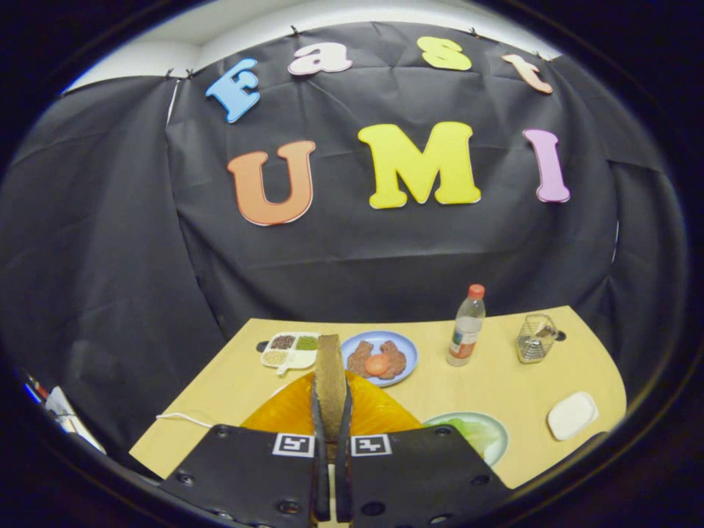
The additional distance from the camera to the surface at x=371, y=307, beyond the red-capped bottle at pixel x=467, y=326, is 0.398 meters.
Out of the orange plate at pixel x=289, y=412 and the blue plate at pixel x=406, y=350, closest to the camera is the orange plate.
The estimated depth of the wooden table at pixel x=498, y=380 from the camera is 0.397 meters.
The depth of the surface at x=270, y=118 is 0.645 meters.
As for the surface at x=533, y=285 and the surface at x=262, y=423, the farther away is the surface at x=533, y=285.
